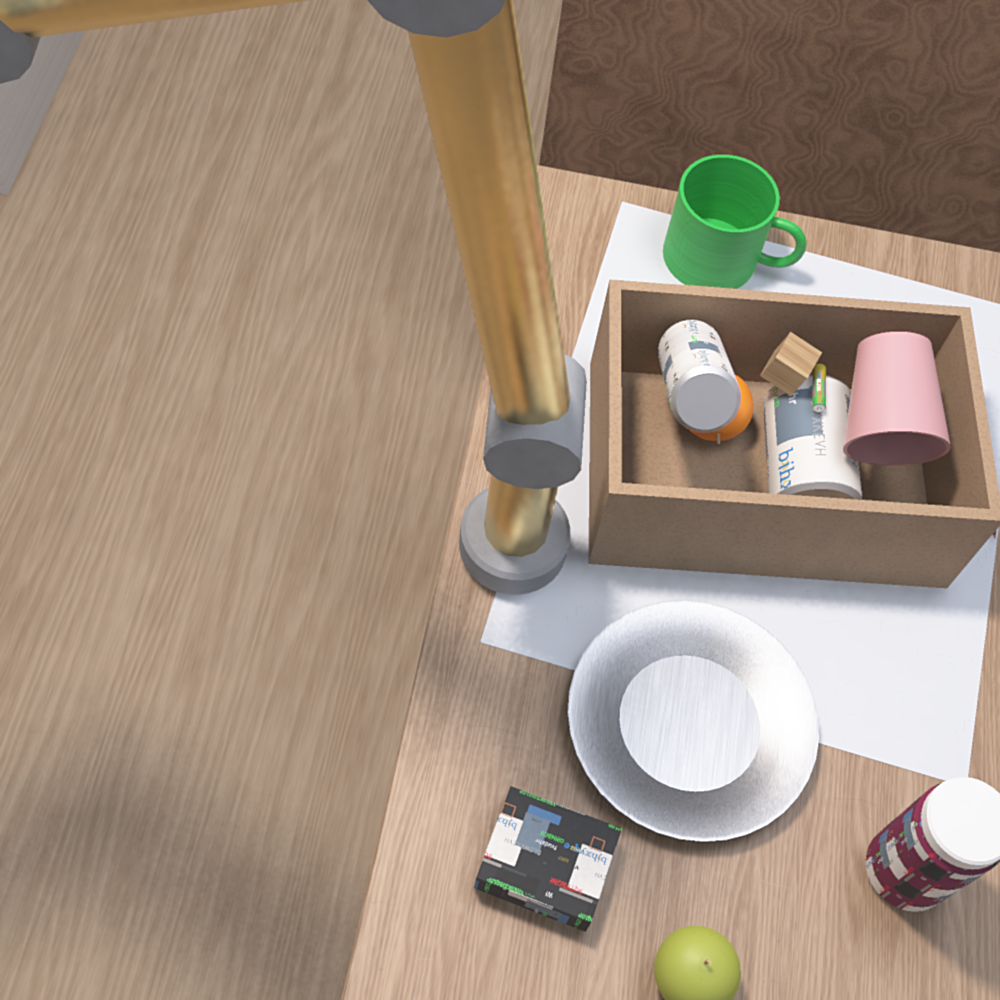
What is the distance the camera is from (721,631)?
110.2 cm

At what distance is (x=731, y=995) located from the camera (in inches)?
37.11

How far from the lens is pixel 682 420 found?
1045 mm

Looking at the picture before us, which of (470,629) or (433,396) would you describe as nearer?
(470,629)

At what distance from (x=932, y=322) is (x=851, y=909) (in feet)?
1.564

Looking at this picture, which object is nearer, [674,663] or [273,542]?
[674,663]

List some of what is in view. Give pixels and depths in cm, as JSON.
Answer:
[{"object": "box", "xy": [548, 859], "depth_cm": 98.8}, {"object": "cube", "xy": [791, 364], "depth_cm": 111.8}]

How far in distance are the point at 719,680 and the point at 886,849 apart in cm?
18.2

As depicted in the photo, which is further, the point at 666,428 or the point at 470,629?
the point at 666,428

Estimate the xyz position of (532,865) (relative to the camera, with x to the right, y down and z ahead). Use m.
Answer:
(0.023, 0.260, 0.985)

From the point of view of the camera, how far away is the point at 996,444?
122.4 cm

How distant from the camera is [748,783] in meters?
1.049

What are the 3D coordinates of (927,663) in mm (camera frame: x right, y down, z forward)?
(344, 132, 1117)

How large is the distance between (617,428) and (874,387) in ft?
0.677

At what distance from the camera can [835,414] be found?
3.726 ft

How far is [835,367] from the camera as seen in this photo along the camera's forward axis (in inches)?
47.62

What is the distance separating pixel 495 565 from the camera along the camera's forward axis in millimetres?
1091

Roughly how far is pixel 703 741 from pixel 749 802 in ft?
0.192
